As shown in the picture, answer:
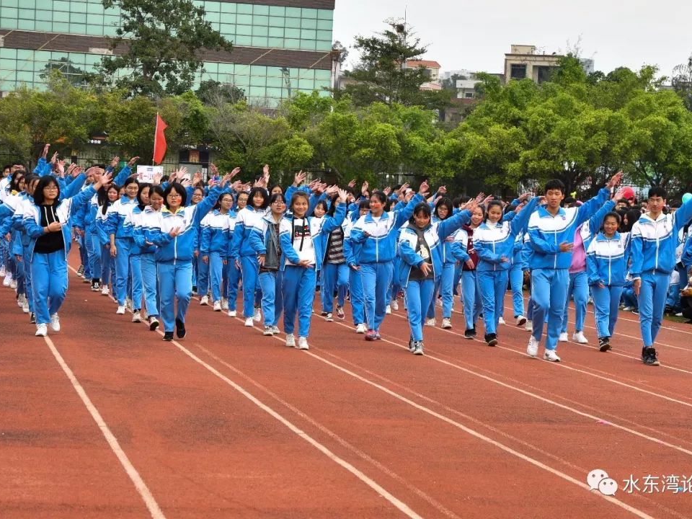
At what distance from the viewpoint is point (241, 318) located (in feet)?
55.1

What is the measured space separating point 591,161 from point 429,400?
2980cm

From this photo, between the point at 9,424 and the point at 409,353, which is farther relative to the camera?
the point at 409,353

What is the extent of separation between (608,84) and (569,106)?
5.63m

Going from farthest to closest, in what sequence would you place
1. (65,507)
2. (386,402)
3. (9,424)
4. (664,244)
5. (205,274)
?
(205,274) > (664,244) > (386,402) > (9,424) > (65,507)

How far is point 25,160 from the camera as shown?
50.6 meters

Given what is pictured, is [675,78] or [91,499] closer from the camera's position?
[91,499]

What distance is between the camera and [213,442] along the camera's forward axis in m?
8.13

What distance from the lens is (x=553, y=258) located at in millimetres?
13005

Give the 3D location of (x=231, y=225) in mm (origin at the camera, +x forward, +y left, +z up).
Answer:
(17624, 1758, 524)

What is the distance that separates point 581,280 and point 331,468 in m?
8.66

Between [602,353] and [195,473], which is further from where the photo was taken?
[602,353]

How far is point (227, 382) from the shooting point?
1071 cm

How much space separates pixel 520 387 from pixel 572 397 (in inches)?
24.4

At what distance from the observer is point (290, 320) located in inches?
532

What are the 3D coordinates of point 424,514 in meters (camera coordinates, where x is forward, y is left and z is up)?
(6.58, -0.45, -1.46)

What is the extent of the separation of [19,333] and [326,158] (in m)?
33.3

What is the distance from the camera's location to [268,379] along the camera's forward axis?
11.0m

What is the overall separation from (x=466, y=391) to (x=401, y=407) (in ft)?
4.11

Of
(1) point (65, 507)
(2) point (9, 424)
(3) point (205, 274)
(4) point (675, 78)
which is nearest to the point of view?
(1) point (65, 507)

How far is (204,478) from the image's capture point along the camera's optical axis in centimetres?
709

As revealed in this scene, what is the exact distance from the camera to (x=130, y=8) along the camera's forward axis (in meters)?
61.7

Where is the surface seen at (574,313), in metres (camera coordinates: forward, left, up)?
(21.64, -4.29, -1.01)
